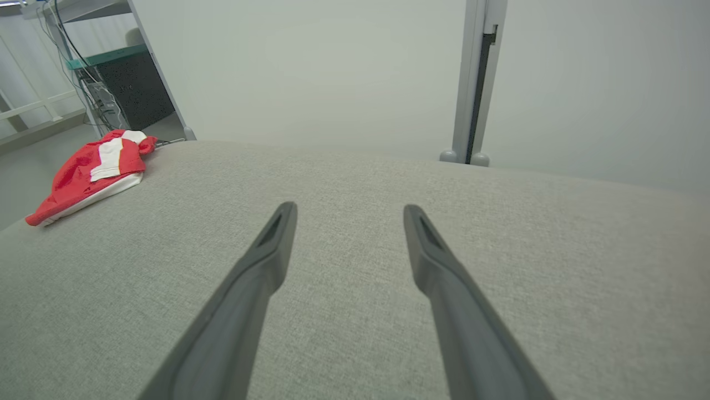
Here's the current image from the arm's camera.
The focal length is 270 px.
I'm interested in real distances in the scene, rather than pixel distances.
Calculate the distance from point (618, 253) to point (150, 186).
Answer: 56 cm
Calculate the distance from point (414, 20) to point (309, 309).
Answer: 56 cm
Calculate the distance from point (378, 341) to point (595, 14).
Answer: 58 cm
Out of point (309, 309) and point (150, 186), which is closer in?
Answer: Point (309, 309)
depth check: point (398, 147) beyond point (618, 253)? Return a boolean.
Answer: True
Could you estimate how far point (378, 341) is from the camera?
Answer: 18 cm
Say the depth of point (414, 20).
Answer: 52 cm
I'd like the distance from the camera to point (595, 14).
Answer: 41 cm
